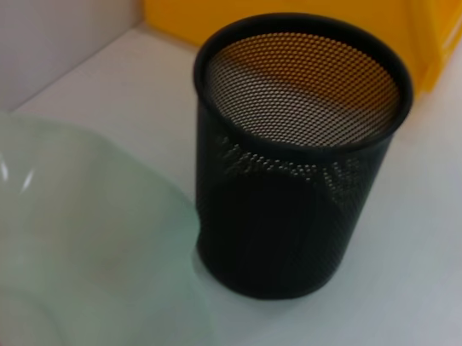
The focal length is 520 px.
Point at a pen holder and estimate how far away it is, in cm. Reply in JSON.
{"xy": [300, 171], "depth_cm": 18.1}
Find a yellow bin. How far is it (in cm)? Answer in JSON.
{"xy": [372, 15], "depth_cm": 28.5}
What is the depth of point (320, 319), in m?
0.245
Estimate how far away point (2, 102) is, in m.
0.313
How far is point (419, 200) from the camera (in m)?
0.296
